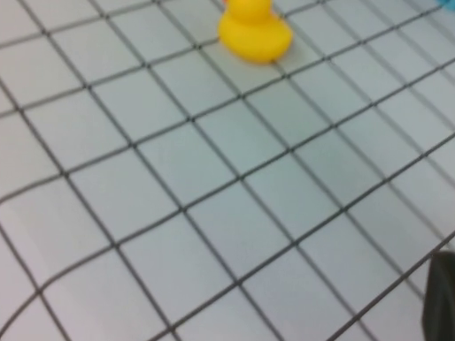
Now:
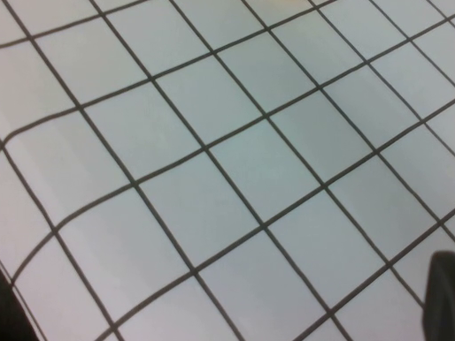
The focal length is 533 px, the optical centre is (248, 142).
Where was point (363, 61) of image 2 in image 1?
[330, 125]
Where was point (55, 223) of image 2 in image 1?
[39, 284]
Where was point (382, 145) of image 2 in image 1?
[349, 203]
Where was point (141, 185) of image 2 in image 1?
[121, 246]
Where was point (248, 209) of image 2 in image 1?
[223, 267]
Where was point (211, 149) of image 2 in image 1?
[188, 210]
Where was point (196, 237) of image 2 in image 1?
[173, 295]
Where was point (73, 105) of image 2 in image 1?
[57, 172]
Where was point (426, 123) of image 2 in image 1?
[389, 182]
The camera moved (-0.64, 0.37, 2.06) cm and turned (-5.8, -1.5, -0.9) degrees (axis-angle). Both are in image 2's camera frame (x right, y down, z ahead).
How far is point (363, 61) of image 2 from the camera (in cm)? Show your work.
Same point in image 1: (330, 125)
Lens distortion: small
With the camera's turn undone = (330, 125) rotated by (5.8, 1.5, 0.9) degrees = (346, 72)
Shift in x = 346 - 363 = -17 px
Pixels from centre = 346 - 248 = 98 px
Depth = (focal length * move right - pixels from centre * move ahead) / shift = (533 * (-0.64) - 98 * 2.06) / (-17) = (-341.12 - 201.88) / (-17) = -543 / (-17) = 31.9 cm
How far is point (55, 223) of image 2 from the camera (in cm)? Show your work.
Same point in image 1: (39, 284)
Lens distortion: small
With the camera's turn undone = (39, 284) rotated by (5.8, 1.5, 0.9) degrees = (57, 223)
Shift in x = 57 - 55 = 2 px, too small to triangulate
Depth by eye ~ 22.5 cm
